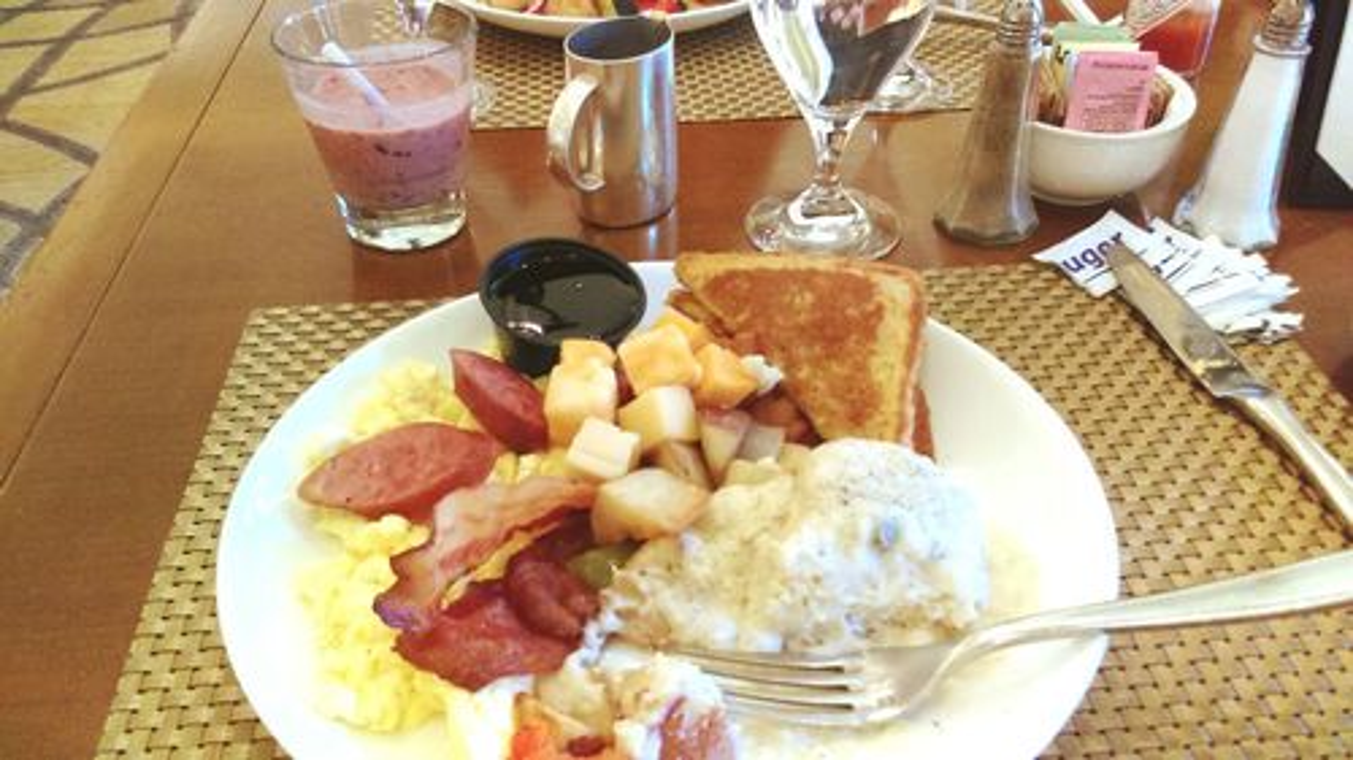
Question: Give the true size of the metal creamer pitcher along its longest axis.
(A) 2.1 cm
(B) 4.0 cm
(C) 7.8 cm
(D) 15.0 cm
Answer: C

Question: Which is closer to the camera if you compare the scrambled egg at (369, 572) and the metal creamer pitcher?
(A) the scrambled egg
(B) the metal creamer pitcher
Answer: A

